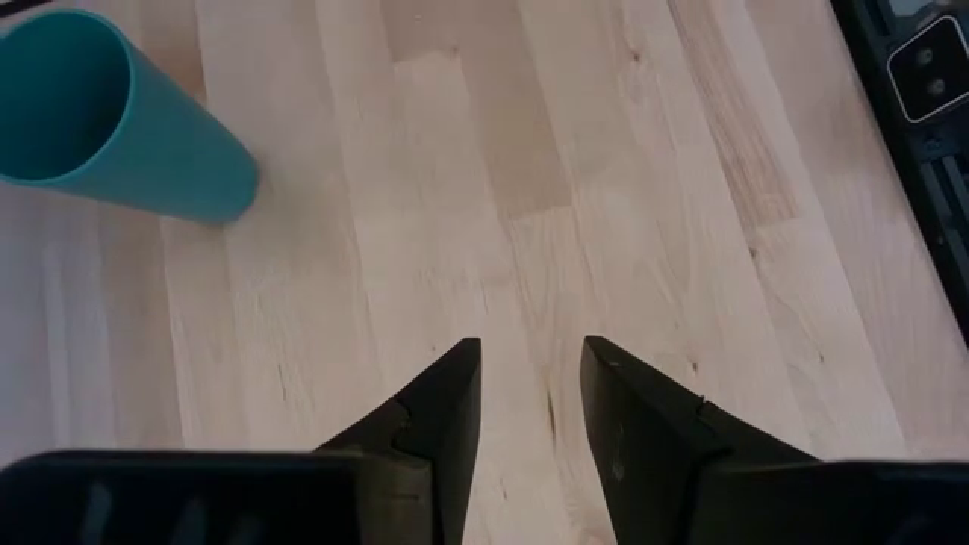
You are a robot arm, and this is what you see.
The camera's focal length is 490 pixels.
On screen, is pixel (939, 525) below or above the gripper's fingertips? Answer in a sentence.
Pixel (939, 525) appears below the gripper's fingertips in the photo.
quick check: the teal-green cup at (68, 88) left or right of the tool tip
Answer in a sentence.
For alignment with the teal-green cup at (68, 88), the direction of travel is left.
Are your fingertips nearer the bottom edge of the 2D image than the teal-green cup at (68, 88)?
Yes.
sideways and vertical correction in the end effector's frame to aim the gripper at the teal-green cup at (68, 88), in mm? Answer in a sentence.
It's 233 mm to the left and 62 mm up in the gripper's frame.
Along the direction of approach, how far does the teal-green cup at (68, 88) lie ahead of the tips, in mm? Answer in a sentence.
Along where the gripper points, the separation between its tips and the teal-green cup at (68, 88) is 178 mm.
